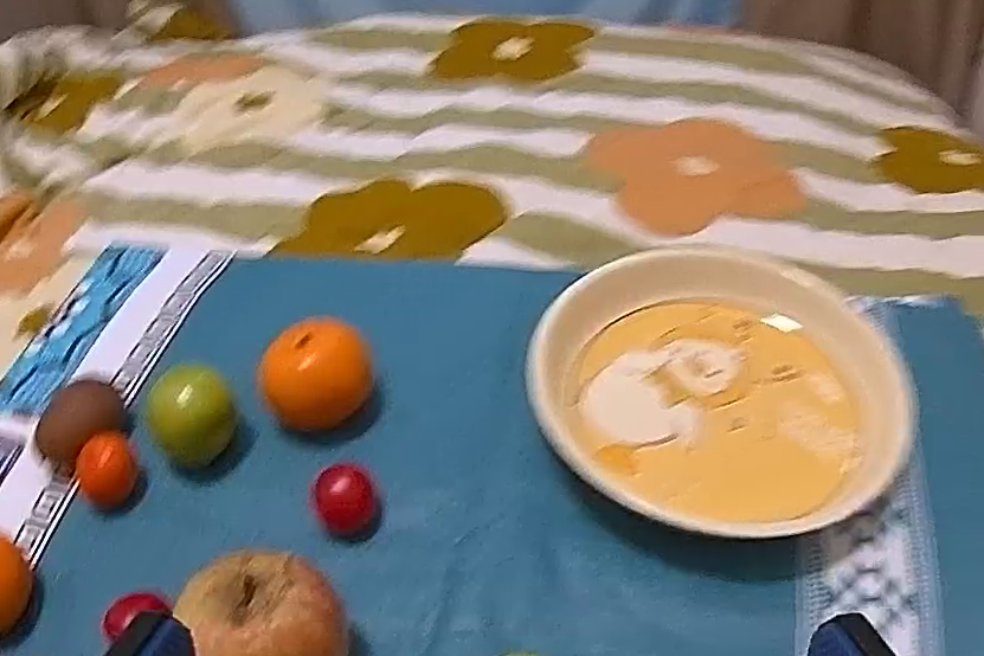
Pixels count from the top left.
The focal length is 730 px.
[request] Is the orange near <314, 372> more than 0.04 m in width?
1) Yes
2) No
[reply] 1
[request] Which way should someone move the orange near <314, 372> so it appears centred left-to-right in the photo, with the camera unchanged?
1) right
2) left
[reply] 1
